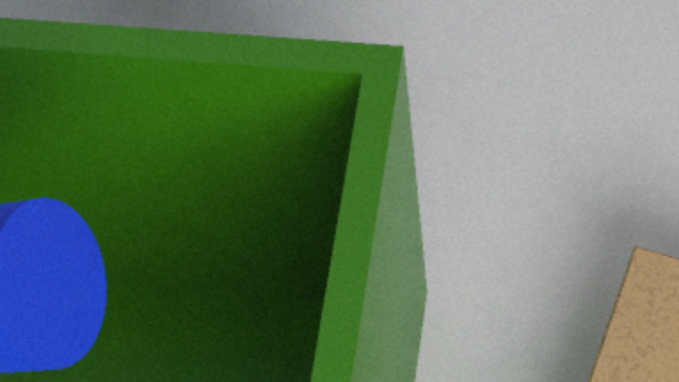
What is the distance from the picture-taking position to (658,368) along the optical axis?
1.330ft

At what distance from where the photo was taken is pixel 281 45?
0.34 meters

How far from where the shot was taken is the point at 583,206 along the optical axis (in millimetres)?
456

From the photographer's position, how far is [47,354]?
0.28 meters

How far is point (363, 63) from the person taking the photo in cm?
34.1

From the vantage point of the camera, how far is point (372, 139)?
1.092 ft

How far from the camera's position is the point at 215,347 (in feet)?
1.45
